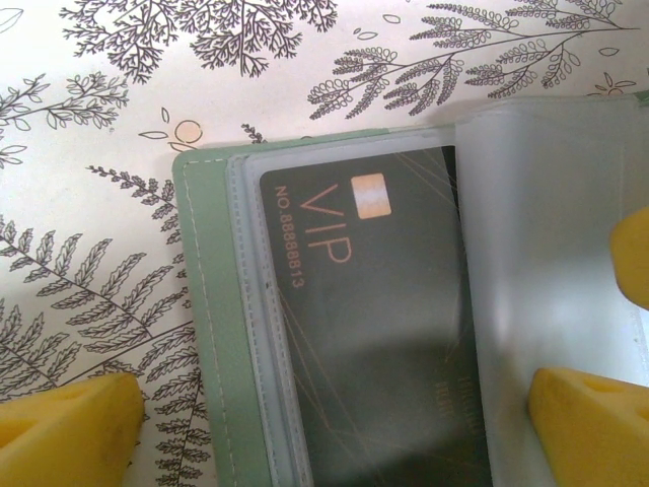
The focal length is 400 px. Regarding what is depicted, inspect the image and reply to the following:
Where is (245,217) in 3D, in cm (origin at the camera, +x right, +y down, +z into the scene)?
(-2.0, -0.6, 9.6)

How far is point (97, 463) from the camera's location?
7.8cm

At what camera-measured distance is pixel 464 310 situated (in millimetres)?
96

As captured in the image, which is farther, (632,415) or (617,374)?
(617,374)

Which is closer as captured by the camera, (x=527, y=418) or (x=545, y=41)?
(x=527, y=418)

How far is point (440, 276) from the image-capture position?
9.7 cm

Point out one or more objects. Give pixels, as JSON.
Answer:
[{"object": "clear leaf", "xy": [537, 224]}]

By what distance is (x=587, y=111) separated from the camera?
10.9 cm

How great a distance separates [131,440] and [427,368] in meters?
0.07

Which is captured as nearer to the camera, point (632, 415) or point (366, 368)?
point (632, 415)

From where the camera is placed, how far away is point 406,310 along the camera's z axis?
9.4 cm

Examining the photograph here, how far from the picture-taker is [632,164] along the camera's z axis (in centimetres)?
11.0

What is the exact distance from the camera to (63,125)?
0.11 metres

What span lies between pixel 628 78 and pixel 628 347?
3.32 inches

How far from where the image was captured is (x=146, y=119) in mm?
111

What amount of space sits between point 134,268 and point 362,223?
0.06 metres

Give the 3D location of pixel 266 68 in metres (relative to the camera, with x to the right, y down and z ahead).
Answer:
(-0.018, -0.052, 0.117)

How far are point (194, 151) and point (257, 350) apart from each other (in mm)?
53
